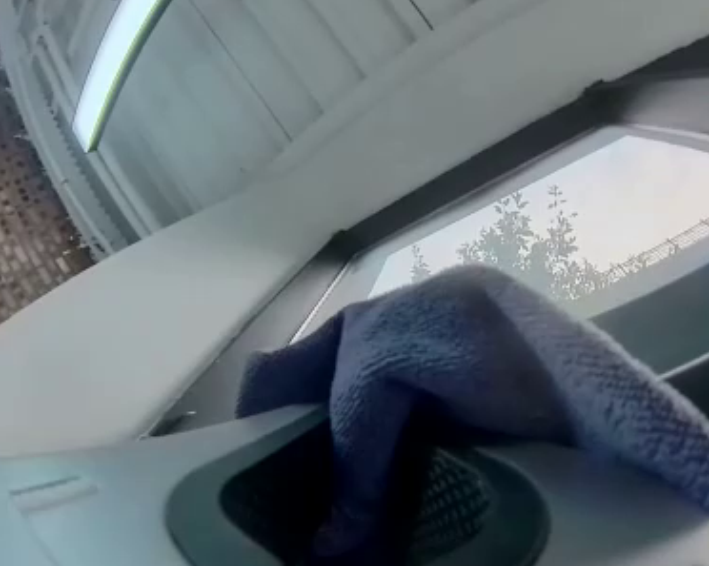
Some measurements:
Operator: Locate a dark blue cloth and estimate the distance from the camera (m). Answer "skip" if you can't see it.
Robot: x=519, y=357, 0.066 m
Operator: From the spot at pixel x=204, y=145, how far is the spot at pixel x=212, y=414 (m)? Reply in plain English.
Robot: The spot at pixel x=204, y=145 and the spot at pixel x=212, y=414 sit about 1.396 m from each other.
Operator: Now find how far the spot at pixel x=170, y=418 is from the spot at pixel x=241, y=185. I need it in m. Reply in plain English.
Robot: The segment joining the spot at pixel x=241, y=185 and the spot at pixel x=170, y=418 has a length of 1.249 m.
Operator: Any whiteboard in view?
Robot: no
